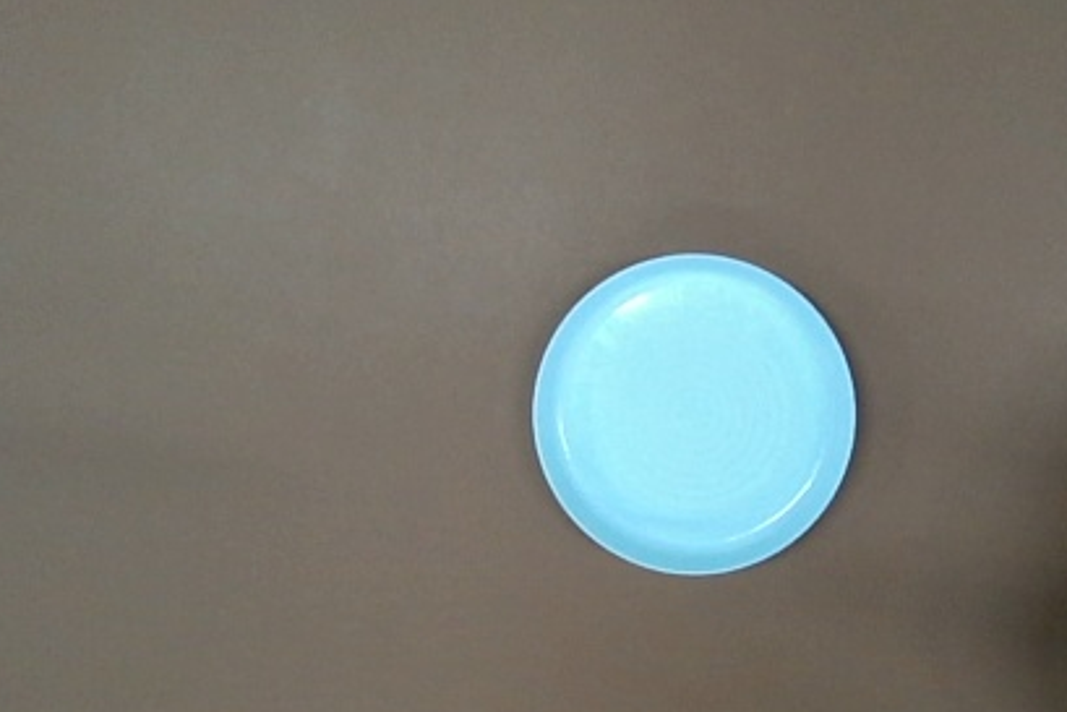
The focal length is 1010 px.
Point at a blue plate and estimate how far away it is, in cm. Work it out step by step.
Location: (695, 389)
Endpoints: (533, 414), (854, 414)
Apparent size = 854 - 533 = 321 px
Real size ≈ 18.6 cm
Distance from the camera = focal length · real size / apparent size = 1010 · 18.6 / 321 = 58.5 cm
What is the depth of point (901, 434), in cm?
59.5
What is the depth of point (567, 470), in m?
0.600
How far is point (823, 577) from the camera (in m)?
0.610
